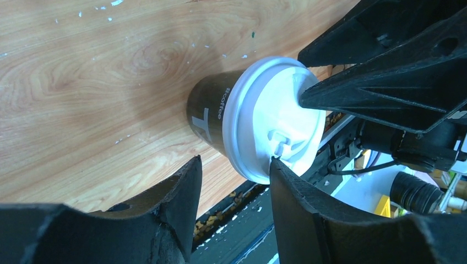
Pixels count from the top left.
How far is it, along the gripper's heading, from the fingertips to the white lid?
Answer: 16 millimetres.
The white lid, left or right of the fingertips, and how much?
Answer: Right: 22 millimetres.
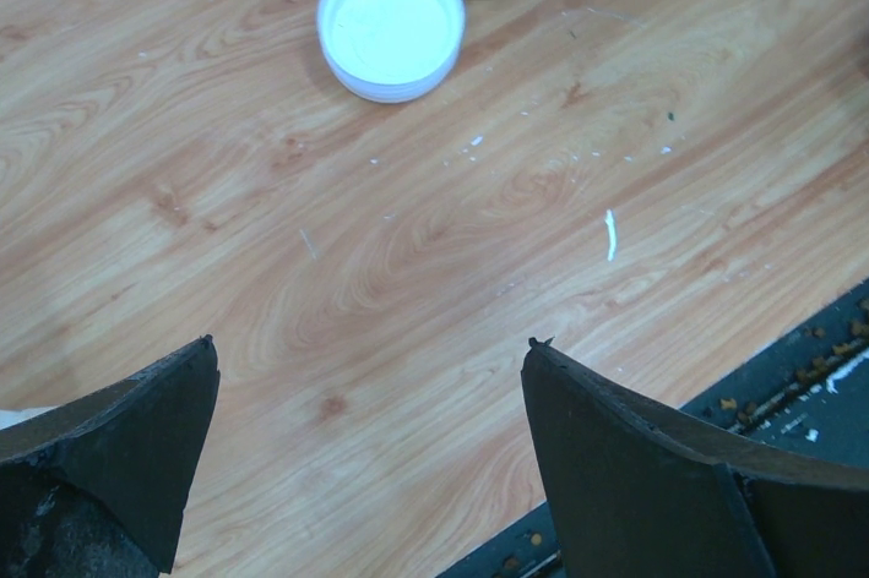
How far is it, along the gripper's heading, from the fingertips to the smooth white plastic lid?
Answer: 265 millimetres.
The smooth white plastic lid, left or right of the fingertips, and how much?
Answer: Right: 10 millimetres.
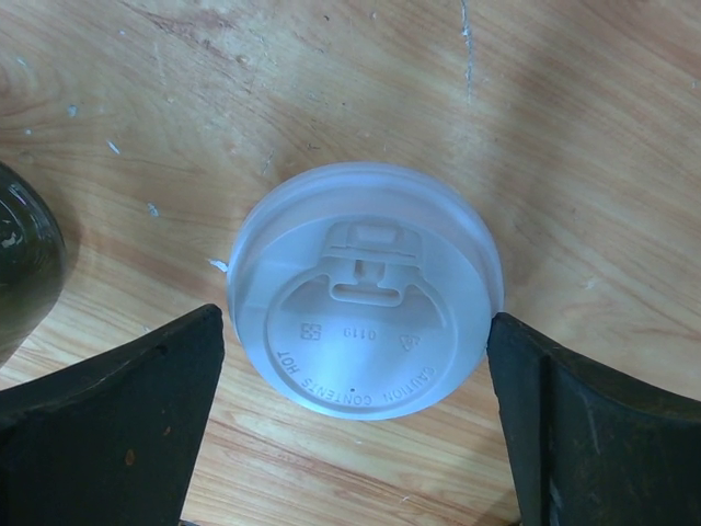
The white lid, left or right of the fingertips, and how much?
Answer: Right: 4 millimetres.
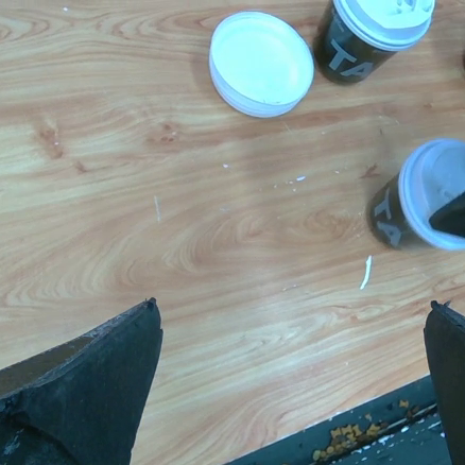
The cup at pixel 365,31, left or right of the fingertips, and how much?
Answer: Right: 55 millimetres.
